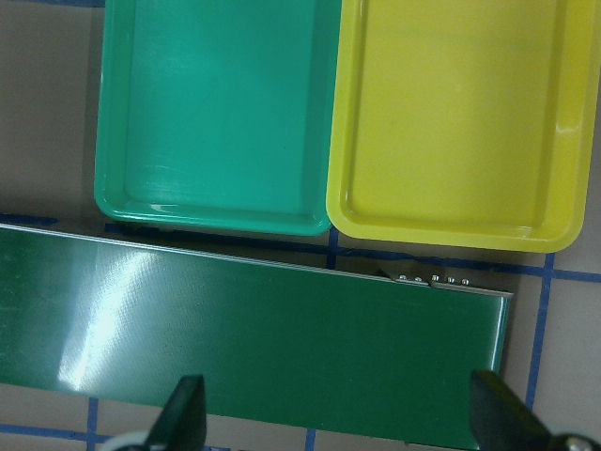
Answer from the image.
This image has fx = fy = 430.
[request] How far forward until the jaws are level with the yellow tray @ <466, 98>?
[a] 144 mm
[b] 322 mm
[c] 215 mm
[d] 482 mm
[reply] [b]
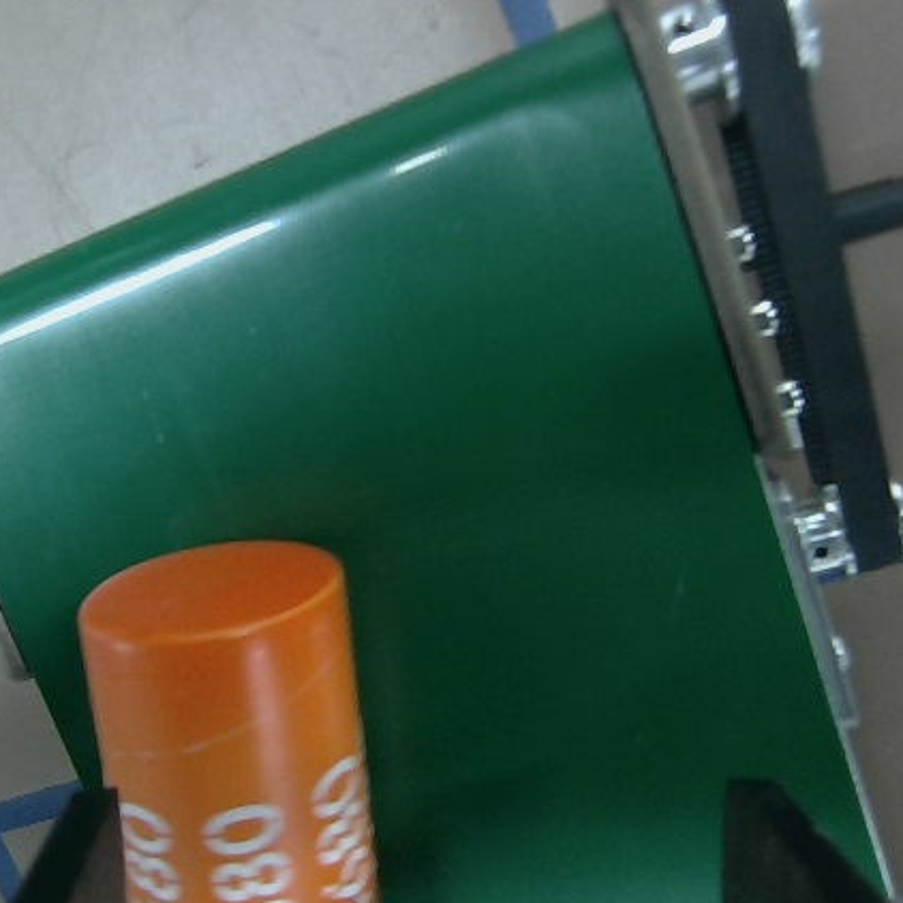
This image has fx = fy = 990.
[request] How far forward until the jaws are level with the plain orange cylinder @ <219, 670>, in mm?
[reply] 5 mm
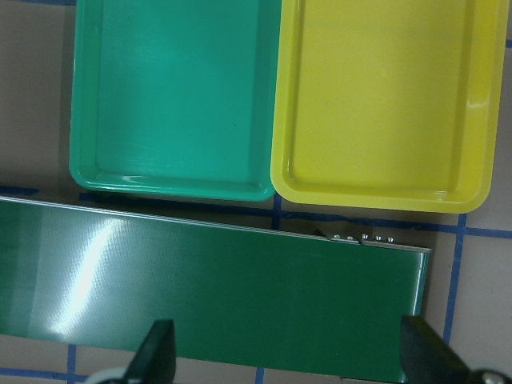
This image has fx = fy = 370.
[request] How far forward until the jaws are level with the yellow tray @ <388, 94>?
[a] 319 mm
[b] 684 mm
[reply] [a]
